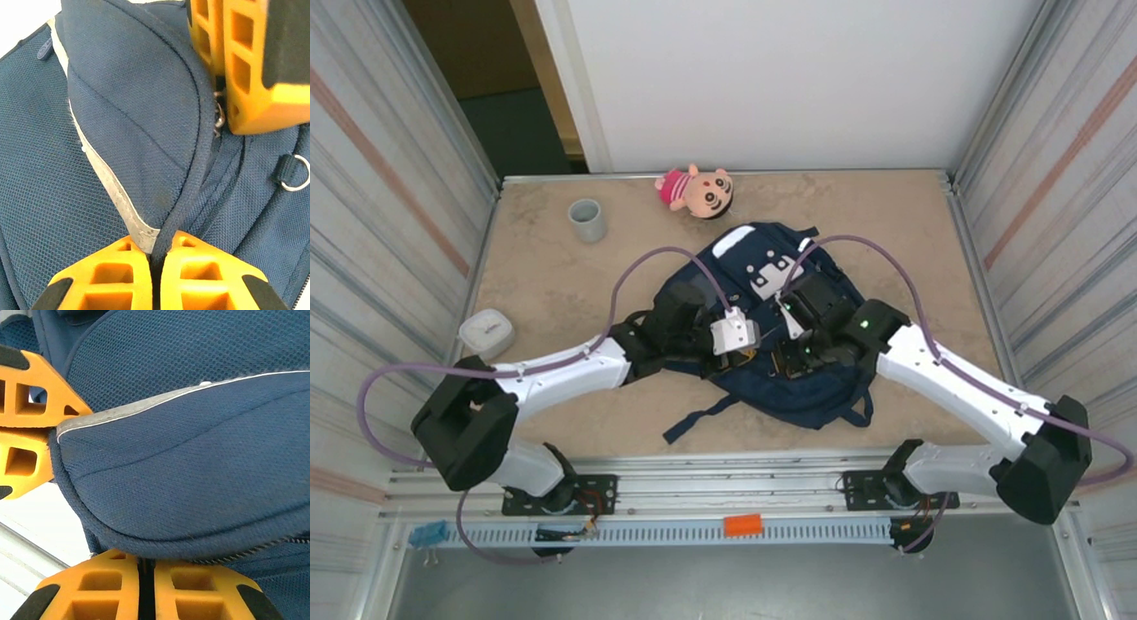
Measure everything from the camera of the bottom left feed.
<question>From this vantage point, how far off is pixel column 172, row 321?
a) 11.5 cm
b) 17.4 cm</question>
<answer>a</answer>
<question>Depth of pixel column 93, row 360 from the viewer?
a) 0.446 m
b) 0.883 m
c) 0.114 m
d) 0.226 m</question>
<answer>c</answer>
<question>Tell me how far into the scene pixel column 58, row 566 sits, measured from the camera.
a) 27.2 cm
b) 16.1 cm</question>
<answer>a</answer>
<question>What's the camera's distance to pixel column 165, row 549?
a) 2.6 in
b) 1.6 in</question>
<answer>a</answer>
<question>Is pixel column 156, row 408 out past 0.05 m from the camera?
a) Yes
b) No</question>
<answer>a</answer>
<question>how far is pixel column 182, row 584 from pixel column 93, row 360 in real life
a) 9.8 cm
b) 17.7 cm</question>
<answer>a</answer>
